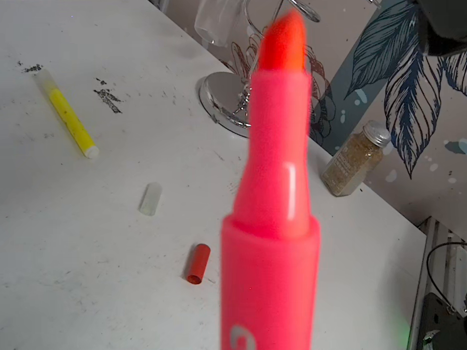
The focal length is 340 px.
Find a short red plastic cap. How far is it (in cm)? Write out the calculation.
Pixel: (197, 263)
Opposite edges: (192, 283), (204, 244)
Size in pixels = √((204 - 192)² + (283 - 244)²) = 41 px
Physical size ≈ 3.9 cm
Depth = focal length × physical size / size in pixels = 340 × 3.9 / 41 = 32.3 cm
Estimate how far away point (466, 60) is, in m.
0.523
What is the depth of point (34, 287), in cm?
27.1
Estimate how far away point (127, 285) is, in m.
0.306
